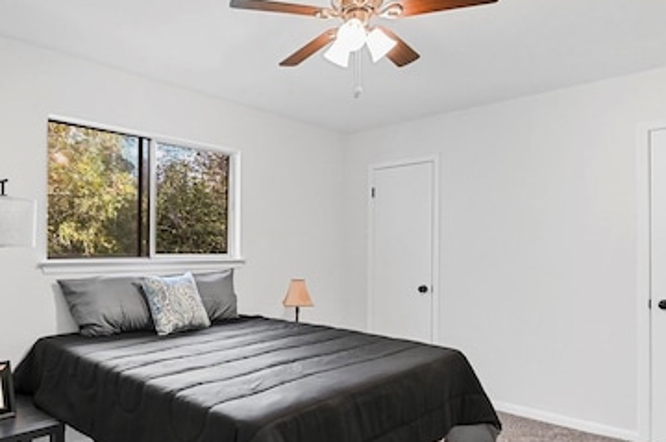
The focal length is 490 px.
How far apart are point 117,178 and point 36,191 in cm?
63

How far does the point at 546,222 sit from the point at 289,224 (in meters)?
2.06

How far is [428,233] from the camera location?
461 cm

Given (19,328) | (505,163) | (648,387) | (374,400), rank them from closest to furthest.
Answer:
(374,400), (19,328), (648,387), (505,163)

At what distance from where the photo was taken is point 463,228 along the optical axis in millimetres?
4419

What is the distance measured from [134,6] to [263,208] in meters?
2.14

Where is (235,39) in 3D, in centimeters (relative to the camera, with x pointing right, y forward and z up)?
(-58, 287, 105)

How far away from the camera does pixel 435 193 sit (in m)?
4.58

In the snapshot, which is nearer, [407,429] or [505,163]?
[407,429]

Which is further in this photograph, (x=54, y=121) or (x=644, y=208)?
(x=644, y=208)

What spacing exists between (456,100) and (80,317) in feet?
10.7

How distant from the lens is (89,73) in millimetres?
3073

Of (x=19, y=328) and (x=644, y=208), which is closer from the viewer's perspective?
(x=19, y=328)

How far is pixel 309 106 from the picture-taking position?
4.26 meters

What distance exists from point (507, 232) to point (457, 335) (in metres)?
0.98

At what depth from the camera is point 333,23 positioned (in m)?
2.77

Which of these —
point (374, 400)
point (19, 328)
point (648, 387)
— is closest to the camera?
point (374, 400)

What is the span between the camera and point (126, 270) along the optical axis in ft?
10.6

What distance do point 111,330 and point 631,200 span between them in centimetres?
354

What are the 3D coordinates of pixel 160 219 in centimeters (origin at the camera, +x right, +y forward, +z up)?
(-133, 357, 1)

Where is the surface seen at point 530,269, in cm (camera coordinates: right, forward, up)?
(148, 408, -39)

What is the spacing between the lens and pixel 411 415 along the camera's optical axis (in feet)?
7.41

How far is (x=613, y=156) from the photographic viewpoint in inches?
150
